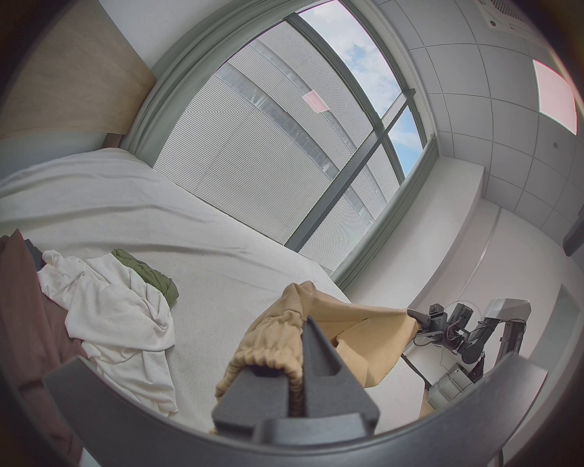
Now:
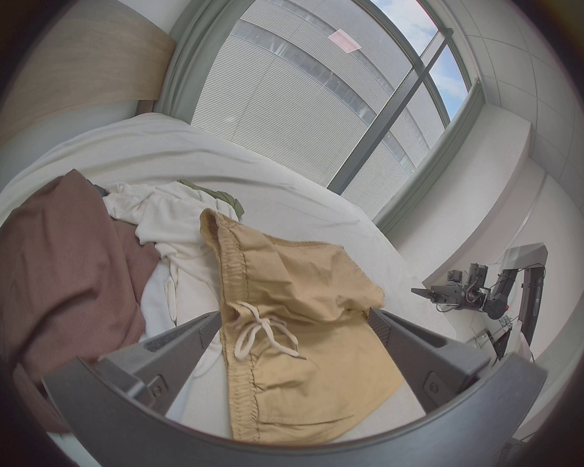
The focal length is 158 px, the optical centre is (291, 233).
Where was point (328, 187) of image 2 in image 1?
[287, 244]
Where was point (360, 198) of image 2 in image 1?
[319, 252]
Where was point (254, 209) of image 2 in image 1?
[192, 288]
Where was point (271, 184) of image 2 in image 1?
[220, 251]
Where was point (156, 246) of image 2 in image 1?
[83, 345]
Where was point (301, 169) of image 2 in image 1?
[260, 226]
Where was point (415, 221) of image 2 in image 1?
[373, 274]
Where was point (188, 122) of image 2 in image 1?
[150, 165]
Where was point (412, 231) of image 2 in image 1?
[371, 283]
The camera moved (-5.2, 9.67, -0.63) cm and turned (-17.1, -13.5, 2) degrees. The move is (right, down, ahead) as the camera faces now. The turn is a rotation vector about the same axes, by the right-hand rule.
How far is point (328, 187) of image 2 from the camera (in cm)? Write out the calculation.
Match in image 1: (287, 244)
Lens distortion: small
With the camera's turn undone = (287, 244) rotated by (17.1, 13.5, -2) degrees = (325, 195)
Parallax in y = 195 − 187 = 8 px, too small to triangulate
Estimated depth ≈ 150.9 cm
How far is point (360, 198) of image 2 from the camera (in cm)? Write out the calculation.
Match in image 1: (319, 252)
Lens distortion: small
With the camera's turn undone = (319, 252) rotated by (17.1, 13.5, -2) degrees = (360, 202)
Parallax in y = 202 − 198 = 4 px, too small to triangulate
Estimated depth ≈ 158.3 cm
